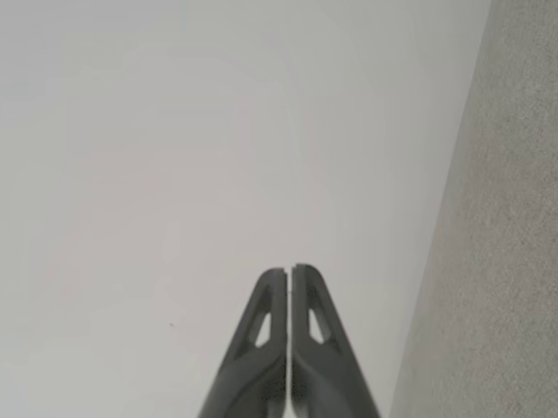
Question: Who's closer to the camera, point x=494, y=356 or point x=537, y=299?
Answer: Point x=537, y=299.

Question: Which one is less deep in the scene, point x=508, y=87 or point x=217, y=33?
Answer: Point x=508, y=87.

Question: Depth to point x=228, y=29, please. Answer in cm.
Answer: 44.6 cm.

